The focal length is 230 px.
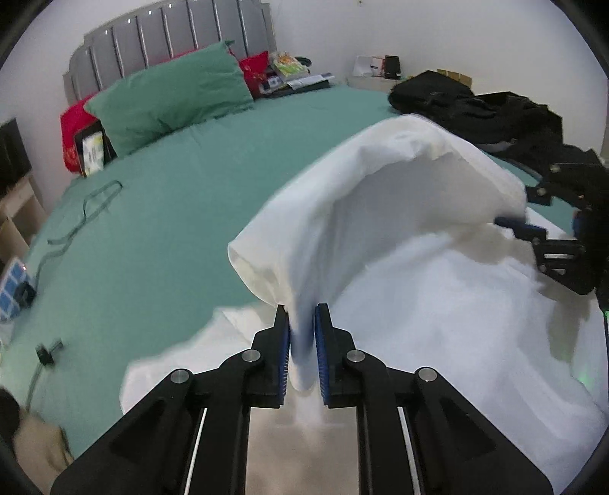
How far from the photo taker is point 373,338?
0.475 feet

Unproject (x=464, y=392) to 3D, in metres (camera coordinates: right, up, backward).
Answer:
(0.111, -0.098, -0.109)

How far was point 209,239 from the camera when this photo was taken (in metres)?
0.254

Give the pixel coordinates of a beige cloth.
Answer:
(39, 444)

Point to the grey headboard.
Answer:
(172, 34)

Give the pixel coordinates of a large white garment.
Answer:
(400,213)

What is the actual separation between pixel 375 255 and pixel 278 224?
9.4 centimetres

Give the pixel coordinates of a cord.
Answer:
(88, 210)

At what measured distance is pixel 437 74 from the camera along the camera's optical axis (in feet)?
1.623

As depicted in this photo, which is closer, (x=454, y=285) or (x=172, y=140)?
(x=454, y=285)

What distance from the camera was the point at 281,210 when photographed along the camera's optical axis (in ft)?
0.396

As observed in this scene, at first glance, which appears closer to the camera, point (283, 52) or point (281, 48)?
point (283, 52)

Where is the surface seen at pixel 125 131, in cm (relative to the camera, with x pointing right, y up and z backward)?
(-71.3, 47.3, -65.8)

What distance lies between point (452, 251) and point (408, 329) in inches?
3.54

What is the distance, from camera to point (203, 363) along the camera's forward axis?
0.484ft

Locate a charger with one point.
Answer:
[45, 354]

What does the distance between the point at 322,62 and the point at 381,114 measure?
59.75 inches

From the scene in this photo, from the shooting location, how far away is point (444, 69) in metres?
1.100

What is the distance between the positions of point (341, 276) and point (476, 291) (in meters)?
0.119

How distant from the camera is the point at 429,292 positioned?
6.33 inches

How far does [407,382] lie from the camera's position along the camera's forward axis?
63 millimetres

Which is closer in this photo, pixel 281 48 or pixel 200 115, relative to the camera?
pixel 200 115

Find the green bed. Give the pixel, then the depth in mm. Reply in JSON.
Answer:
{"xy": [159, 229], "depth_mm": 284}
